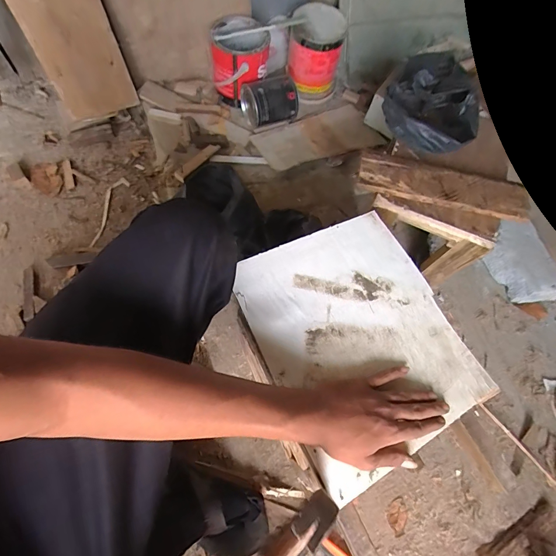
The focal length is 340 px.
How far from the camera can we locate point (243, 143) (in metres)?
0.91

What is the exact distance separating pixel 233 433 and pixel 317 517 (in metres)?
0.10

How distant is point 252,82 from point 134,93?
1.162 ft

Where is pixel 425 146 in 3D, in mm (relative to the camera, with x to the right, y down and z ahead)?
(280, -249, 642)

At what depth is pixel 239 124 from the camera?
3.150 feet

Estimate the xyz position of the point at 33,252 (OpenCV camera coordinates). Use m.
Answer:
(-0.563, -0.059, 0.780)

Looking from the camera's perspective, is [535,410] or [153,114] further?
[153,114]

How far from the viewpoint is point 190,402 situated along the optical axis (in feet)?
0.95

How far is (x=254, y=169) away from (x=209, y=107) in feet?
0.76

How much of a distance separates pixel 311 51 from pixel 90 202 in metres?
0.71

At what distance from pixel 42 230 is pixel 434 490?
1.00 metres

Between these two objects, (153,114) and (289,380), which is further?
(153,114)

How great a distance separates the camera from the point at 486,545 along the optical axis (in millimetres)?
592

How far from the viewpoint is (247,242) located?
0.73 m

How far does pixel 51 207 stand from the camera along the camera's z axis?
83.0 centimetres

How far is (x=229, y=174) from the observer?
725 millimetres

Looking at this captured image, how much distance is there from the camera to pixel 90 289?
355 mm

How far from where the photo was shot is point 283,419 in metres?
0.34

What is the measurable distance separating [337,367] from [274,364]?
0.262ft

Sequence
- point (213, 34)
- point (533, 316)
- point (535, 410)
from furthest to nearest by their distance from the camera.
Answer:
point (213, 34)
point (533, 316)
point (535, 410)

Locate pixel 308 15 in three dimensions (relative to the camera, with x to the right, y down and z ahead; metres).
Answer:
(0.082, -0.703, 0.907)

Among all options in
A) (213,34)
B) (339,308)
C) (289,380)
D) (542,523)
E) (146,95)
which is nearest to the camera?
(289,380)

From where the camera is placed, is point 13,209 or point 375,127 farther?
point 375,127
